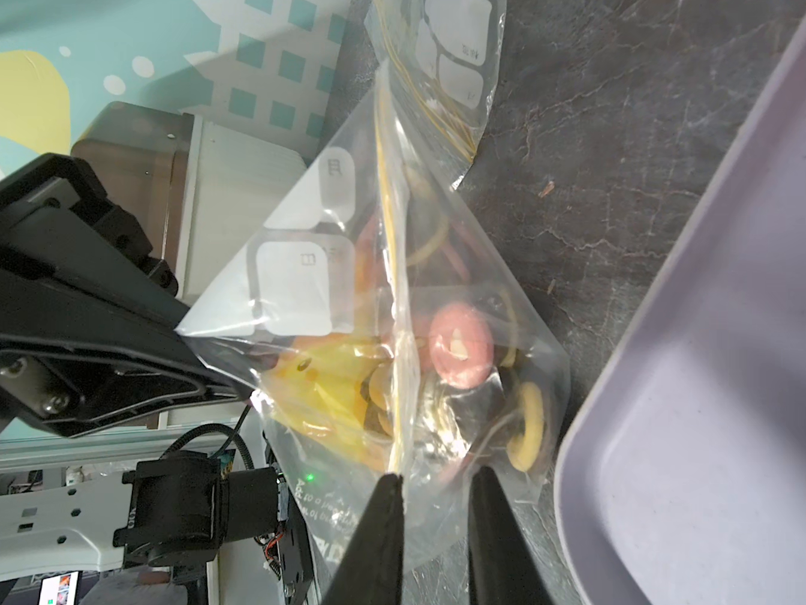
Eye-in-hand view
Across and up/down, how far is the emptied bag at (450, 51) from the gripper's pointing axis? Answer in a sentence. The sideways and vertical offset from the gripper's axis to the emptied bag at (450, 51) is 0.8 centimeters right and 9.1 centimeters up.
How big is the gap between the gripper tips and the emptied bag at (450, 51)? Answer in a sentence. From the end effector fingertips to the emptied bag at (450, 51) it is 18.3 centimeters.
